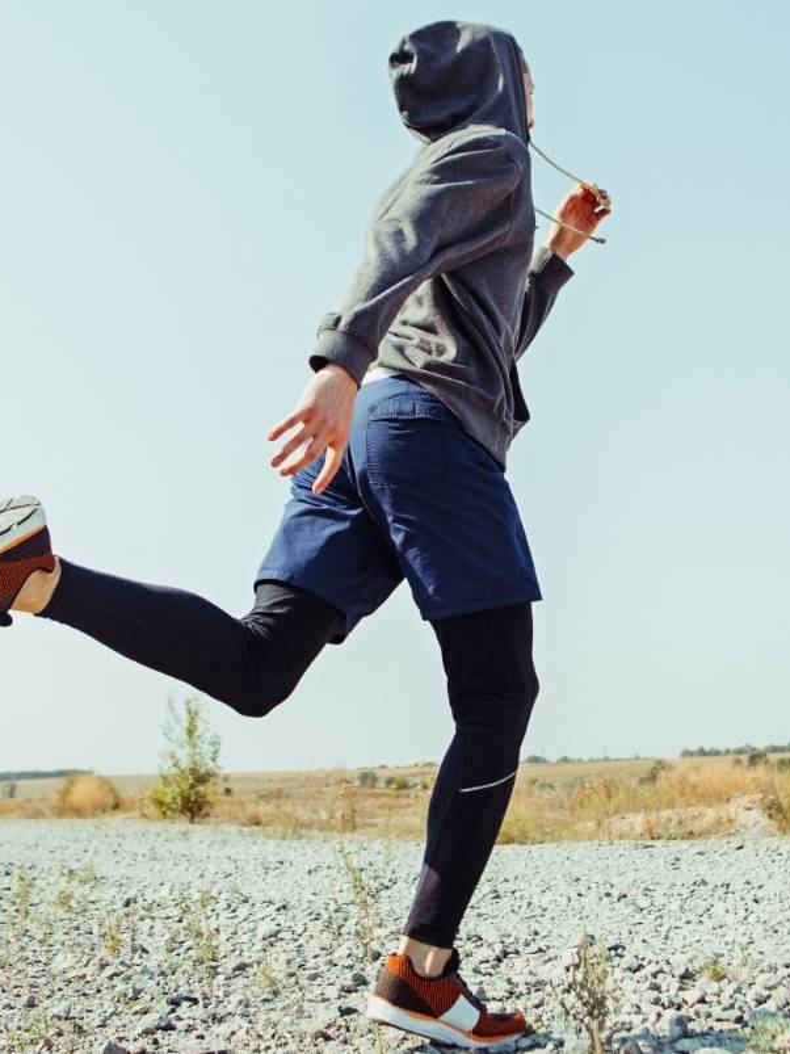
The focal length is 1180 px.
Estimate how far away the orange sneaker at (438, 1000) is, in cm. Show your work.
Edge pixels: (377, 977), (529, 1030)
Real size across the line of sight ≈ 35.1 cm
Apparent size = √((529 − 377)² + (1030 − 977)²) = 161 px
Distance = focal length × real size / apparent size = 1180 × 35.1 / 161 = 257.3 cm
